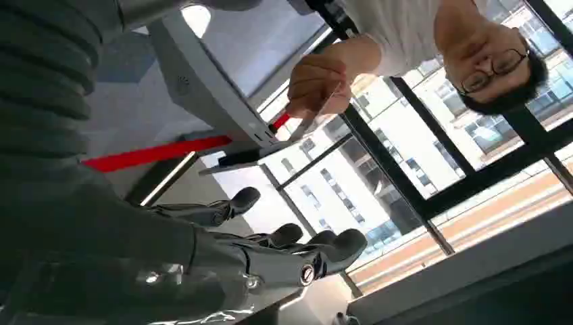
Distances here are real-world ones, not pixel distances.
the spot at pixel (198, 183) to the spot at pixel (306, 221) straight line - 159 cm
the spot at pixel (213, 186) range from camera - 330 cm
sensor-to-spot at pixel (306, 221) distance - 410 cm
